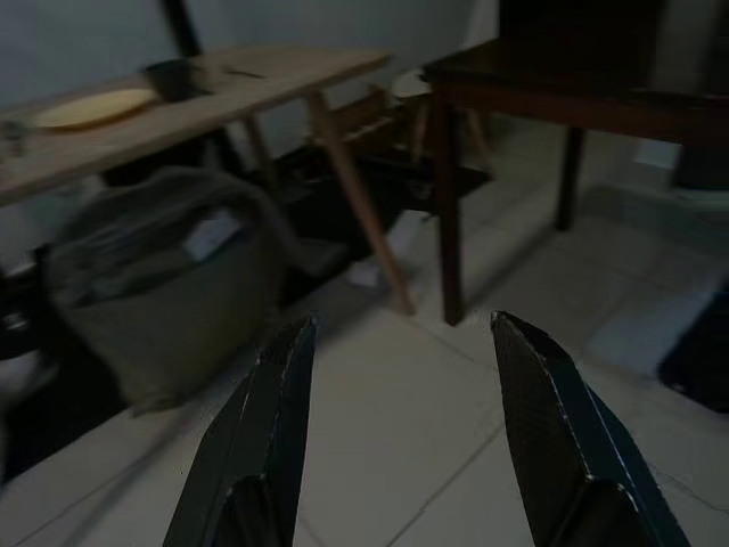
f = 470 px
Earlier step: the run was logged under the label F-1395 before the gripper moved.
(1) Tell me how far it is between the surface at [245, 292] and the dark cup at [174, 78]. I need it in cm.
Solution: roughly 47.5 cm
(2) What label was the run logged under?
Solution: F-1395
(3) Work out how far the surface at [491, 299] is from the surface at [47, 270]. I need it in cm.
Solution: roughly 108.6 cm
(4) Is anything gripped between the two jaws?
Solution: No, nothing
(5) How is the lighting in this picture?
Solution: Dim and dark
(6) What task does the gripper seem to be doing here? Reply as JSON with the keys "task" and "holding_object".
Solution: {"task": "unclear; the open gripper is facing a room with tables", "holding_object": false}
